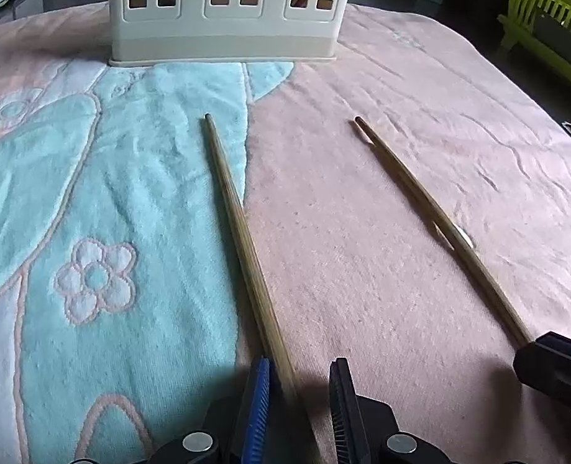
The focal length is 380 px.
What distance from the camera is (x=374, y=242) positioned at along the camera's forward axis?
0.176 meters

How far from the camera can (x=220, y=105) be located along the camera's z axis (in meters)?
0.236

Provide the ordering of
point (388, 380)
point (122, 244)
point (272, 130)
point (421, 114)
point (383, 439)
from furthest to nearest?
point (421, 114)
point (272, 130)
point (122, 244)
point (388, 380)
point (383, 439)

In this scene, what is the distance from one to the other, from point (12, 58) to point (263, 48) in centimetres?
25.3

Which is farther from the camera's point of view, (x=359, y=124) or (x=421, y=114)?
(x=421, y=114)

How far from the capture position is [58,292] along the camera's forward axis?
5.30 inches

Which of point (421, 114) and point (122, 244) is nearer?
point (122, 244)

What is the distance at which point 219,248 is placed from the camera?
16.0cm

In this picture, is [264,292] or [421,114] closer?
[264,292]

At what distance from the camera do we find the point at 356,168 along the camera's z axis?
21.1cm

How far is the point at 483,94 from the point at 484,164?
148 millimetres

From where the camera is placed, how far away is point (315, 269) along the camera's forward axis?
16.0cm

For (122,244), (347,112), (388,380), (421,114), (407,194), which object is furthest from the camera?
(421,114)

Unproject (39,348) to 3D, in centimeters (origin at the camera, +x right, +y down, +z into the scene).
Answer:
(-9.3, 4.0, 11.7)

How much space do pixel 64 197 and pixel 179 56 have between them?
0.546 feet

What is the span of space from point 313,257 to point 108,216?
9.5cm

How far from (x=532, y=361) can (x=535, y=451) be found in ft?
0.128

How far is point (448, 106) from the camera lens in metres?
0.297

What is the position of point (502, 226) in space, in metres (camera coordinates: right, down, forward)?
(0.128, -0.006, 0.202)

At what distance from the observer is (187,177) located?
0.186 m

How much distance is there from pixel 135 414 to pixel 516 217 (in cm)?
23.0

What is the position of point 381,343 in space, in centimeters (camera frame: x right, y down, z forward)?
(3.7, 4.2, 14.0)

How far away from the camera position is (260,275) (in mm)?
152
